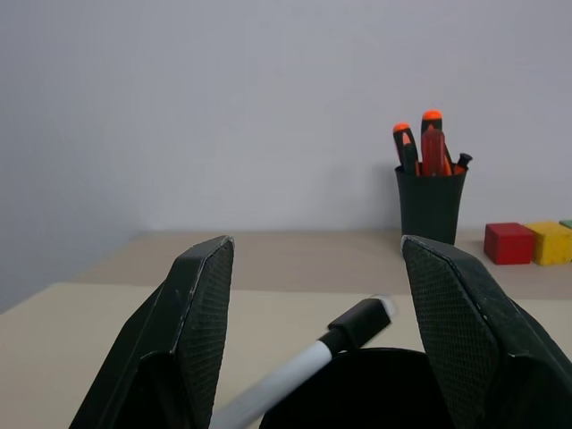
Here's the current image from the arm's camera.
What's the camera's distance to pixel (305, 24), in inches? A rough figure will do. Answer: 19 inches
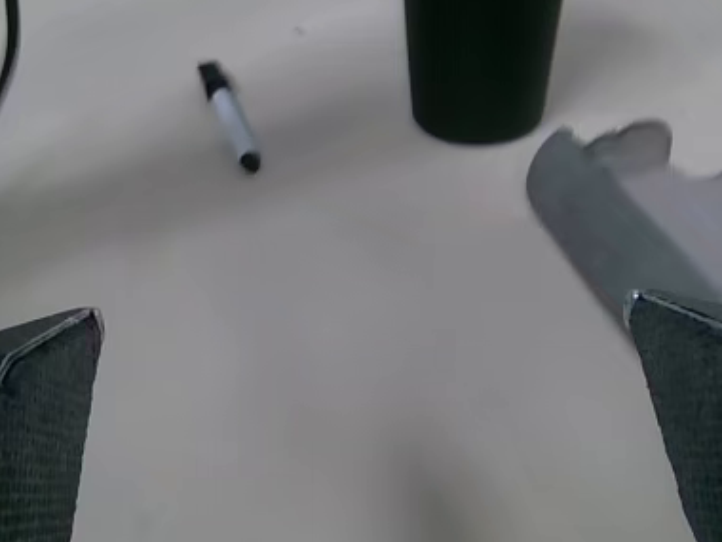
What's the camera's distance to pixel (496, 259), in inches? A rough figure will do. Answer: 10 inches
